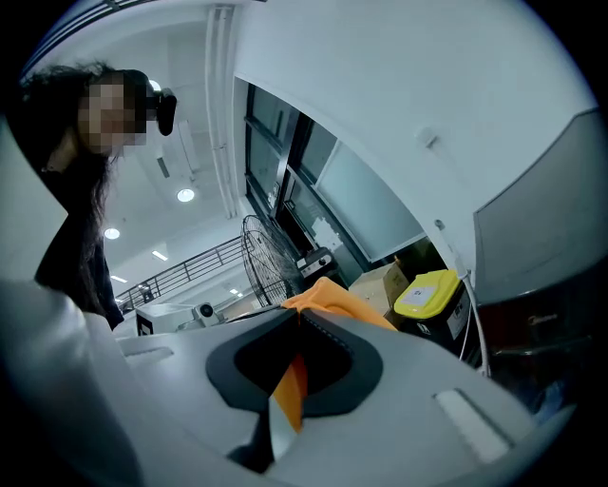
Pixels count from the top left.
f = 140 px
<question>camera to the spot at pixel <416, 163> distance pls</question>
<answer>0.61 metres.</answer>
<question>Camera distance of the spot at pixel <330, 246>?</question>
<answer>2.10 metres.</answer>
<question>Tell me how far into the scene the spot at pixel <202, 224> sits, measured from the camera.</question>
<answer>4.76 metres.</answer>
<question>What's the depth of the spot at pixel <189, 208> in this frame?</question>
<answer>4.14 metres.</answer>
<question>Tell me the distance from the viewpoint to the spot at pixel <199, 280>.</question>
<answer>3.78 metres.</answer>
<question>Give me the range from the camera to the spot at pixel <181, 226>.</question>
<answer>4.34 metres.</answer>
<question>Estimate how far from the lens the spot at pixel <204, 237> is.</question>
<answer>4.55 metres.</answer>
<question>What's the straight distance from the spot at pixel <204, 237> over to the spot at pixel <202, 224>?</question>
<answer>0.61 metres.</answer>
